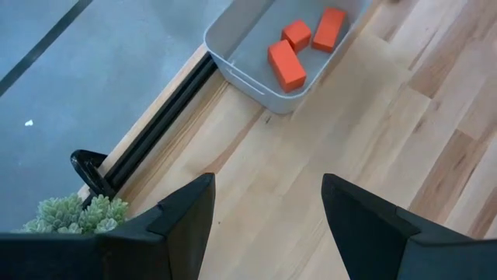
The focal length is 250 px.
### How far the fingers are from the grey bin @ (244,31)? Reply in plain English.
The grey bin @ (244,31) is located 30.9 centimetres from the end effector's fingertips.

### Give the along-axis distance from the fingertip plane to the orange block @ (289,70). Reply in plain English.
The orange block @ (289,70) lies ahead of the gripper tips, along the gripper axis, by 24.1 centimetres.

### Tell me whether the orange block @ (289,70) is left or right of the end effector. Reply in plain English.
Measured against the claw, the orange block @ (289,70) lies right.

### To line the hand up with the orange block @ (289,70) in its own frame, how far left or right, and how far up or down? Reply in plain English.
The alignment correction needed for the orange block @ (289,70) in the gripper frame is 4.0 centimetres right and 3.2 centimetres up.

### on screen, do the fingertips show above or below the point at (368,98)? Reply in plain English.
In the photo, the fingertips are below the point at (368,98).

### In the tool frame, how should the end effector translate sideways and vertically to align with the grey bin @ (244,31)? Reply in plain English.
To center the grey bin @ (244,31) on the tool axis, the gripper moves 2.0 centimetres left and 8.2 centimetres up.

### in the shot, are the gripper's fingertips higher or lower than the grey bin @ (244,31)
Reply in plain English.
The gripper's fingertips are lower in the shot.

